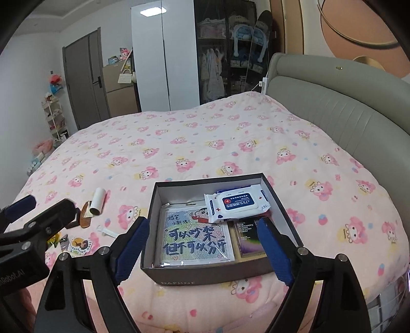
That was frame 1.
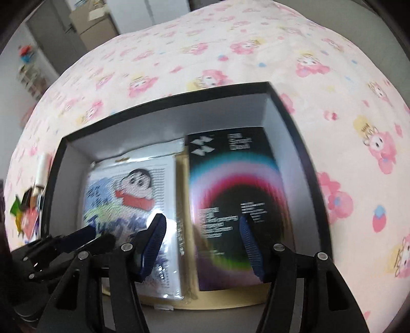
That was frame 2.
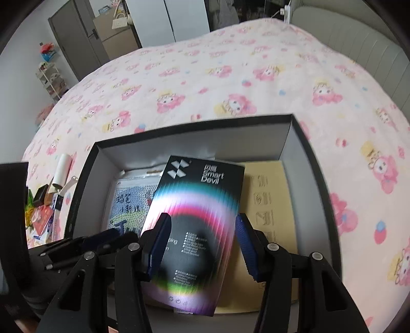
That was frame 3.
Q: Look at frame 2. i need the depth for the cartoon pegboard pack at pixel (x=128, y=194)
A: 0.179 meters
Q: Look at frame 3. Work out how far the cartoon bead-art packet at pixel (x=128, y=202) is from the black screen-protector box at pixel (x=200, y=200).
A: 0.116 meters
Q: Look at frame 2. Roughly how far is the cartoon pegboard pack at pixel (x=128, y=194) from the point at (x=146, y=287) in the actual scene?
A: 0.113 meters
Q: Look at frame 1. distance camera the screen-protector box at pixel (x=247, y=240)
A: 0.327 meters
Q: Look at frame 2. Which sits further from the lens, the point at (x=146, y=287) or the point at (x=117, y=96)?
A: the point at (x=117, y=96)
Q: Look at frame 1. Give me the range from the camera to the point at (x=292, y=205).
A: 0.396 meters
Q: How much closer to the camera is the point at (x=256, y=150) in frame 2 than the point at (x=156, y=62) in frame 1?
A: 1.301 meters
